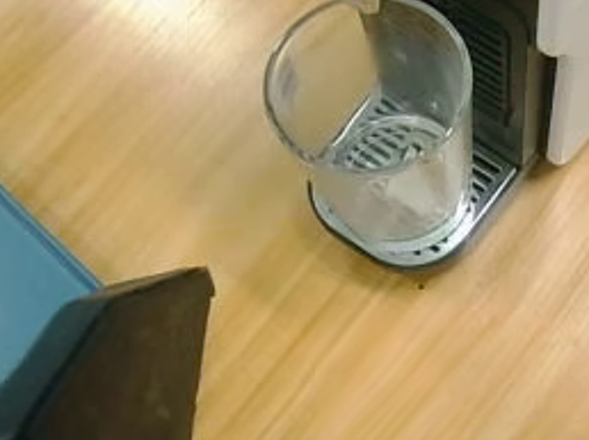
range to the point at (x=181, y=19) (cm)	42.3
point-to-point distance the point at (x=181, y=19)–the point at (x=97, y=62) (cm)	5.1
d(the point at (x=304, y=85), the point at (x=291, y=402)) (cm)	14.1
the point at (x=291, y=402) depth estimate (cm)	31.7
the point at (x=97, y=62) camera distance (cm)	42.5
